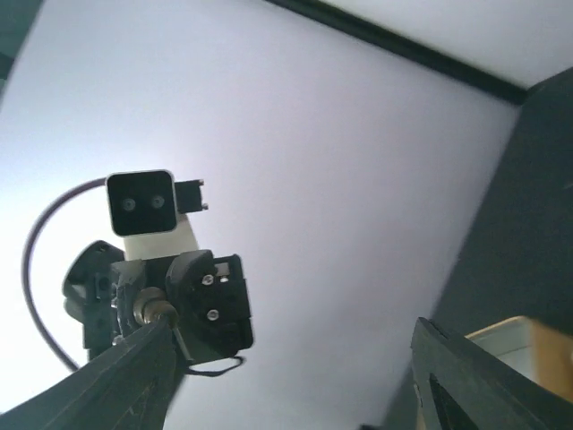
Prompt: Depth to pixel (325, 408), please. Report lengths in mm. Return JSON.
Response: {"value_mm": 724}

Prompt: how far away is pixel (550, 241) from the camera in this shot
Report lengths in mm. Return JSON.
Response: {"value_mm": 425}

Prompt: Which sits closer to the camera, pixel (200, 133) or pixel (511, 38), in this frame? Return JSON.
Response: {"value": "pixel (511, 38)"}

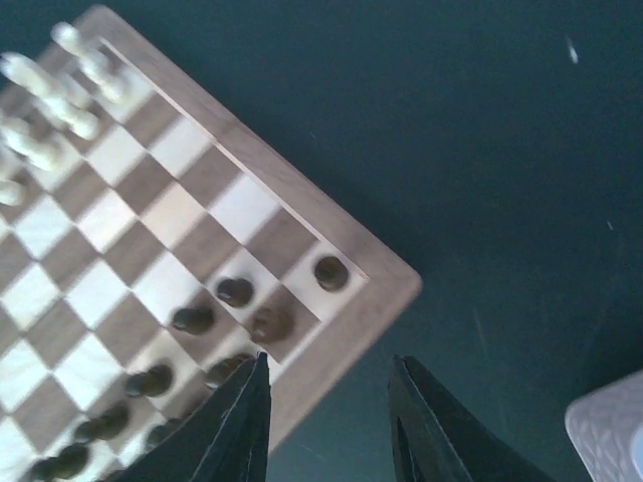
Prompt: Depth to pixel (365, 49), please. Report lengths in mm. Return JSON.
Response: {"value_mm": 264}

Prompt: how far away is pixel (126, 337) from the camera in this shot
Report lengths in mm. Return JSON.
Response: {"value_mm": 212}

Prompt: Which sits closer to the camera, pixel (228, 258) or pixel (519, 33), in this frame? Return JSON.
Response: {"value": "pixel (228, 258)"}

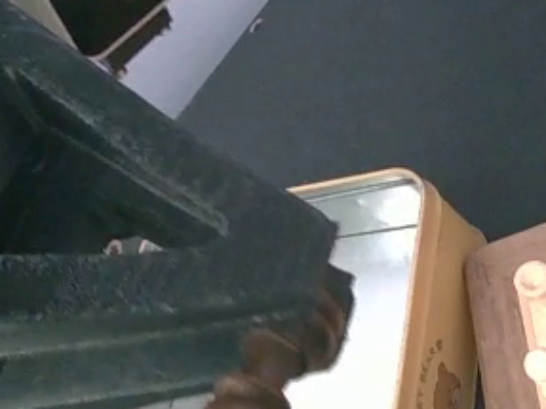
Prompt: Depth to pixel (259, 318), please. Report lengths in mm. Return JSON.
Response: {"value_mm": 107}

Prompt: how far away is pixel (293, 314) from the camera in this shot
Report lengths in mm. Return JSON.
Response: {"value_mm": 112}

Prompt: Which sits closer to the camera, pixel (82, 168) or pixel (208, 69), in this frame? Return JSON.
Response: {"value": "pixel (82, 168)"}

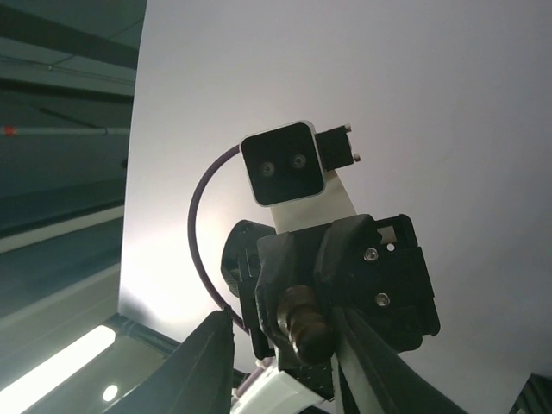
Prompt: Depth to pixel (244, 77), please. Report lengths in mm. Return JSON.
Response: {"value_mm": 685}

Prompt: how far away is pixel (44, 62) from the camera in this shot
Report lengths in mm. Return JSON.
Response: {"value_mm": 1791}

Prompt: Which sits closer to the camera, pixel (349, 266) or pixel (487, 139), in this frame? Return JSON.
Response: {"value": "pixel (349, 266)"}

